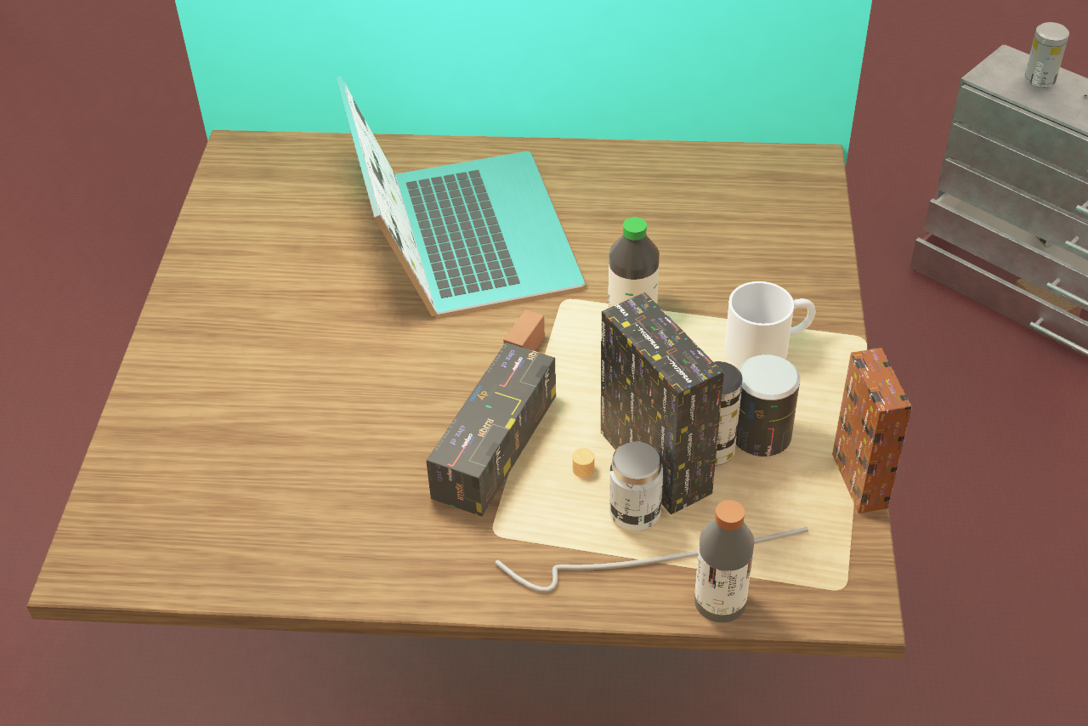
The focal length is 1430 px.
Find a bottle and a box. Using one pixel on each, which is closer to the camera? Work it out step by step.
Bottle: at (724, 564), depth ≈ 150.3 cm
Box: at (491, 429), depth ≈ 169.0 cm
Compare the depths: 150.3 < 169.0
Closer: bottle
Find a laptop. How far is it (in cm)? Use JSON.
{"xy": [467, 227], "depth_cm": 204.6}
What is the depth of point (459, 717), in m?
2.549
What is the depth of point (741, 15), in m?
2.038
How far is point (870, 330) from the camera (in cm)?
321.9
